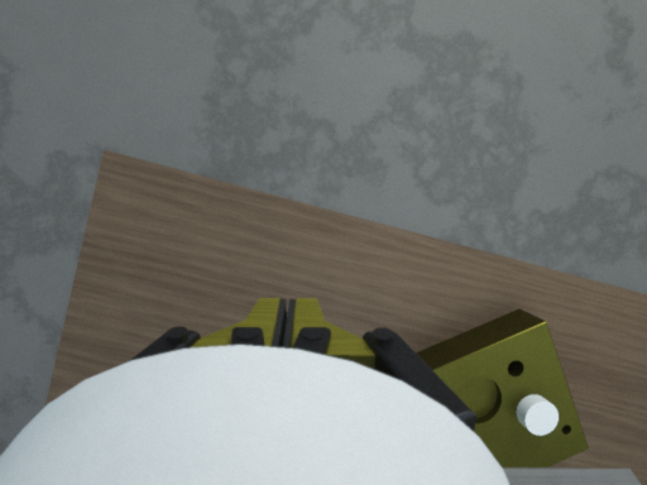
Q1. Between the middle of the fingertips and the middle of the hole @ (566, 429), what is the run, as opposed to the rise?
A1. around 17.4 centimeters

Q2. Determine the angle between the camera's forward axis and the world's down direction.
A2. around 9 degrees

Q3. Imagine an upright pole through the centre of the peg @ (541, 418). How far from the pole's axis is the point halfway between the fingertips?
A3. around 15.1 centimeters

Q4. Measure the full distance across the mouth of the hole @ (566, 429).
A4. around 0.5 centimeters

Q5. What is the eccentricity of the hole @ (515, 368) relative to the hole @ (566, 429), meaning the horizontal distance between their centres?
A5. around 4.6 centimeters

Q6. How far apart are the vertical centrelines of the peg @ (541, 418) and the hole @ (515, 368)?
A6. around 2.6 centimeters

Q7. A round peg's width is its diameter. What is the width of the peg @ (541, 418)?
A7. around 1.8 centimeters

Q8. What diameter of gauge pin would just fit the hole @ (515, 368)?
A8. around 0.9 centimeters

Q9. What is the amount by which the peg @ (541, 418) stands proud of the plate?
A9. around 0.9 centimeters

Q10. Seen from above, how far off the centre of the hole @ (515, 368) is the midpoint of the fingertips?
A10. around 13.1 centimeters

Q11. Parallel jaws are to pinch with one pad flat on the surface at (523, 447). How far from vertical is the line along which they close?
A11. around 0 degrees

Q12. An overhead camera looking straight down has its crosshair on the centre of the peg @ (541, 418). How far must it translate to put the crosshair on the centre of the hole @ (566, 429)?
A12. around 2.3 centimeters

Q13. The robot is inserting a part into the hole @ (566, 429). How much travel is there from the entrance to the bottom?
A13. around 0.5 centimeters

